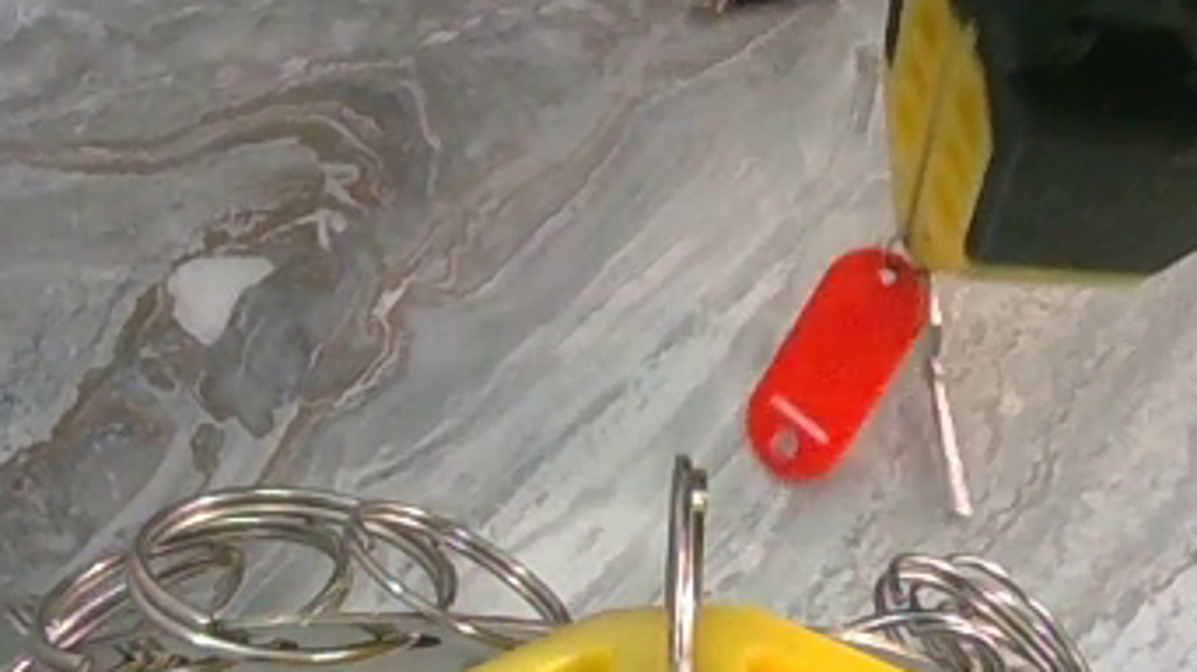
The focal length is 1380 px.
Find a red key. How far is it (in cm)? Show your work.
Location: (862, 320)
Edges: (790, 333), (883, 394)
Span in pixels = √((883 − 790)² + (394 − 333)²) = 111 px
True span ≈ 2.1 cm
Distance = focal length × true span ÷ span in pixels = 1380 × 2.1 ÷ 111 = 26.1 cm
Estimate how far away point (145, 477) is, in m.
0.267
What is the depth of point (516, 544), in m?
0.261
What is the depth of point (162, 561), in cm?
25.6
